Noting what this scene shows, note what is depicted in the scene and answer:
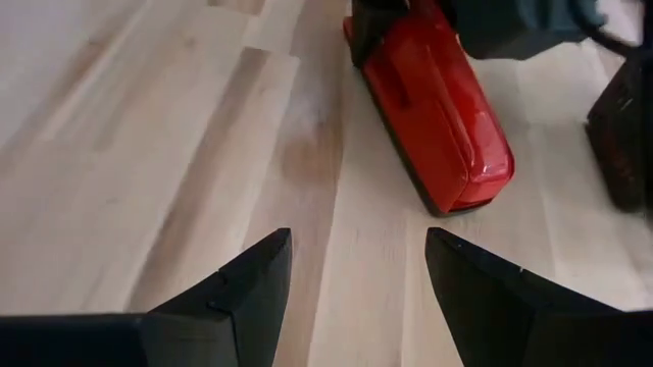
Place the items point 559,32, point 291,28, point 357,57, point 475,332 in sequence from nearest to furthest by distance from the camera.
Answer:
point 475,332 → point 559,32 → point 357,57 → point 291,28

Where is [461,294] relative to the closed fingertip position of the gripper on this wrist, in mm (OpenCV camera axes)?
(22, 9, -27)

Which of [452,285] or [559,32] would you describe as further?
[559,32]

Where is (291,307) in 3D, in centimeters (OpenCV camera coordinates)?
(-2.1, 6.2, 16.5)

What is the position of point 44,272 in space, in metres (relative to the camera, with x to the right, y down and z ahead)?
(-0.139, 0.043, 0.157)

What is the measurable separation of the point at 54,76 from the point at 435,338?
28.5cm

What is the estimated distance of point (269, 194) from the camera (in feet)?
0.641

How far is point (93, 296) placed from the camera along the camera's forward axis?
6.09 inches

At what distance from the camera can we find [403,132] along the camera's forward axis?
0.687ft

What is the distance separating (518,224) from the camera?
210 mm

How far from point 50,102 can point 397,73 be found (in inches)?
8.65

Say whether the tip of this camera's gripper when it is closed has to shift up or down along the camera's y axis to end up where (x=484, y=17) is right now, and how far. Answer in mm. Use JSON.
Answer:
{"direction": "up", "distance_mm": 93}

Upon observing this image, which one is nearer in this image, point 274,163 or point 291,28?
point 274,163

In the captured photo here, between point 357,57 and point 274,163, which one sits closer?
point 274,163

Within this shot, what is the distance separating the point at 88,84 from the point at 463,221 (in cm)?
26.1

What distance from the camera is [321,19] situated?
288 mm

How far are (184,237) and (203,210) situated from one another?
18mm

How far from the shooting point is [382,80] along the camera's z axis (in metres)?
0.219

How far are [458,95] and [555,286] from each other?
0.133 m

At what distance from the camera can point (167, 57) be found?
0.239m

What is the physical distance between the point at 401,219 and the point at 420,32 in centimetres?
11.0

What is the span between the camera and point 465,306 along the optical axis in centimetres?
8.0

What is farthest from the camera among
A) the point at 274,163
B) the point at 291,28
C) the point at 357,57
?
the point at 291,28

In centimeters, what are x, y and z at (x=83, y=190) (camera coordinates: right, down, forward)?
(-13.8, 0.4, 18.0)

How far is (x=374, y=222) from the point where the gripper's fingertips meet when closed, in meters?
0.088

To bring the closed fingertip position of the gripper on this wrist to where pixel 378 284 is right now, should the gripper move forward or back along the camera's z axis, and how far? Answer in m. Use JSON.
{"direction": "forward", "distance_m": 0.069}

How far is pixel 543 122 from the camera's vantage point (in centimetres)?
26.3
